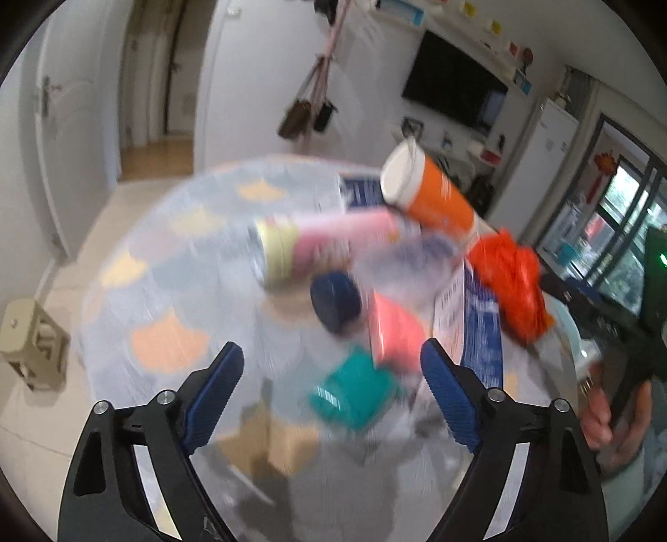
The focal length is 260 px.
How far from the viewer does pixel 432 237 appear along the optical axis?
0.778 ft

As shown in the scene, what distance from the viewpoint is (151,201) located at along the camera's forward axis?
1.43 meters

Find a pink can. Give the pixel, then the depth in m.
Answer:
(325, 246), 0.206 m

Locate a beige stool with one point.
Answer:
(29, 346)

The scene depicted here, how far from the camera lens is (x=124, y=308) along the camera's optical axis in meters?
0.15

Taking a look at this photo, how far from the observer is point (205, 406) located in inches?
2.76

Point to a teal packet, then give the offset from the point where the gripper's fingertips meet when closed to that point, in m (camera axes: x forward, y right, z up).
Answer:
[354, 390], offset (0.004, 0.012, -0.029)

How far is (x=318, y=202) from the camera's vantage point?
314 mm

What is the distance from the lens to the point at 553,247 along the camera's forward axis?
2728mm

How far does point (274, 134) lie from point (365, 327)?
168.5 centimetres

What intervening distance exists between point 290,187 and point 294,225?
0.15 meters

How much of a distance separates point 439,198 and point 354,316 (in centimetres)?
15.5

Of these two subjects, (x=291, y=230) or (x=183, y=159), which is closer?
(x=291, y=230)

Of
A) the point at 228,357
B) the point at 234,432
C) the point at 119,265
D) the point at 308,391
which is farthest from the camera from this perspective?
the point at 119,265

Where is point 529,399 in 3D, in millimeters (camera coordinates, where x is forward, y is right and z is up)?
(180, 199, -125)

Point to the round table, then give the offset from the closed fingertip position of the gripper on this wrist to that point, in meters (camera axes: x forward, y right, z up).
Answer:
[167, 300], offset (0.039, -0.129, 0.016)

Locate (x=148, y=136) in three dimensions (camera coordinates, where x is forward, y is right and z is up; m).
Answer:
(2.089, -2.178, 1.651)

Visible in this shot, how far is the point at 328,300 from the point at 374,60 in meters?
1.86

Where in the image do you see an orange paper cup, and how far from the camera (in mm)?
(430, 196), 233 mm

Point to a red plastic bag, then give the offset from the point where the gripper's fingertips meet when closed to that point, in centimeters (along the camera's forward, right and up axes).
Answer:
(513,284), offset (6.1, 16.4, 2.8)

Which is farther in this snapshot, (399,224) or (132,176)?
(132,176)

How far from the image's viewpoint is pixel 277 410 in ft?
0.46

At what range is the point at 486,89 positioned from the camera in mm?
1462
